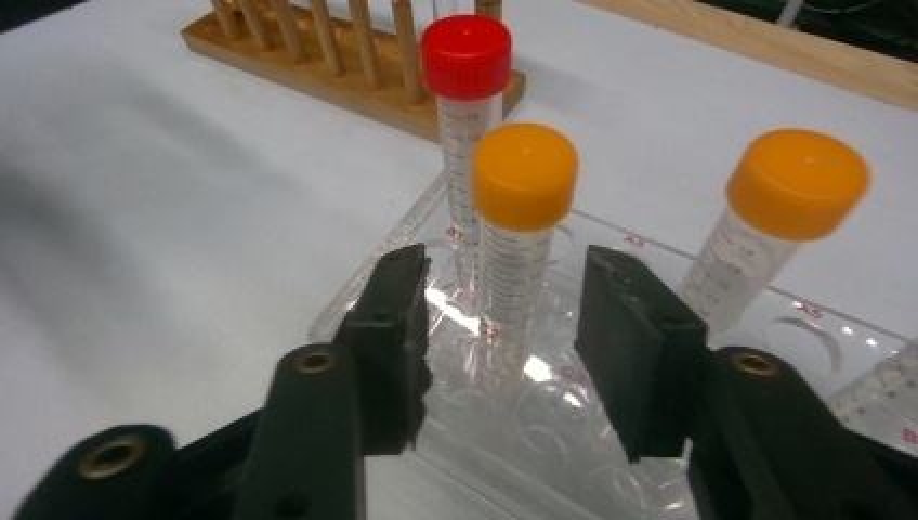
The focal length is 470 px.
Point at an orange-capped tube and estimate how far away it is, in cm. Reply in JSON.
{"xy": [797, 183], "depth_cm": 8.5}
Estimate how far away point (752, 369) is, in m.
0.068
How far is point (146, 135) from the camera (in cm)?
28.7
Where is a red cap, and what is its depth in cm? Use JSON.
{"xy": [466, 44], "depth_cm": 10.3}
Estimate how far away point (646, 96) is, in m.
0.295
